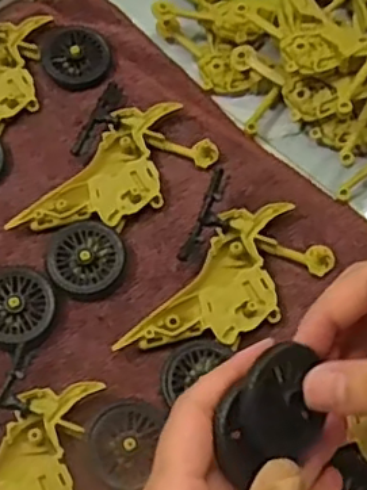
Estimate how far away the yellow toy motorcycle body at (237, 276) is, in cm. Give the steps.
Edge pixels: (140, 350), (291, 203)
Physical span: about 9.8 cm
Span in the image = sqrt((291 - 140)^2 + (350 - 203)^2) = 211 px
Focal length: about 760 px
Depth = focal length * physical span / span in the image = 760 * 9.8 / 211 = 35.3 cm
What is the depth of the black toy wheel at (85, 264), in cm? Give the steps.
Edge pixels: (45, 259), (126, 259)
Physical span: about 3.9 cm
Span in the image = 126 - 45 = 81 px
Depth = focal length * physical span / span in the image = 760 * 3.9 / 81 = 36.6 cm
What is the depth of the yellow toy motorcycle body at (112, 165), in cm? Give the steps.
Edge pixels: (13, 229), (171, 101)
Physical span: about 10.1 cm
Span in the image = sqrt((171 - 13)^2 + (229 - 101)^2) = 203 px
Depth = focal length * physical span / span in the image = 760 * 10.1 / 203 = 37.8 cm
